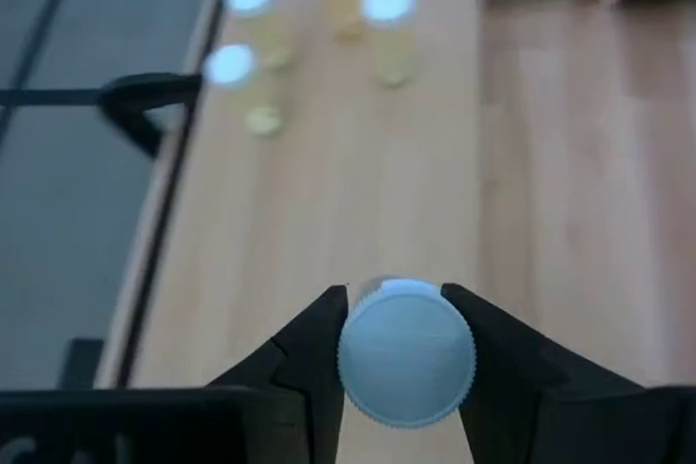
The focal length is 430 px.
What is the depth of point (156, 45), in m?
1.572
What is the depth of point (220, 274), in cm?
26.1
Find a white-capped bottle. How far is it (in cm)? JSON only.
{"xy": [394, 54], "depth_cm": 27.7}
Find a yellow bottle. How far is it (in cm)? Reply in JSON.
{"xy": [233, 74], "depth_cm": 23.3}
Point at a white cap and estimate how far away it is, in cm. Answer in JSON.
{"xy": [406, 346], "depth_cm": 7.8}
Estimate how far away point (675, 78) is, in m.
0.303
